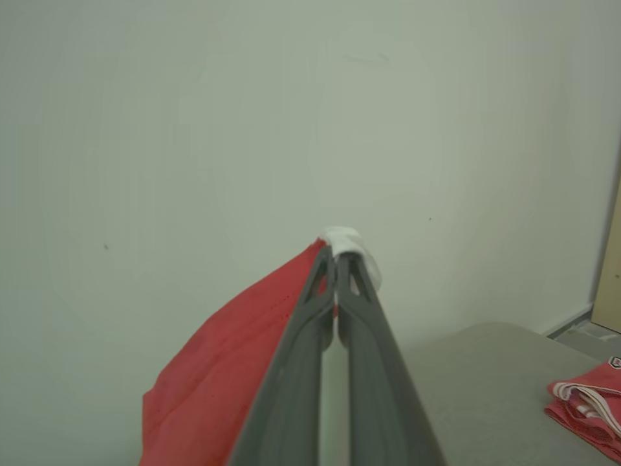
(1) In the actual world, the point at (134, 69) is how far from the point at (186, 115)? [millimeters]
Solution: About 78 millimetres
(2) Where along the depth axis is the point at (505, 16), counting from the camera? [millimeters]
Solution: About 680 millimetres
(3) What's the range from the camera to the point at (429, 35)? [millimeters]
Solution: About 598 millimetres
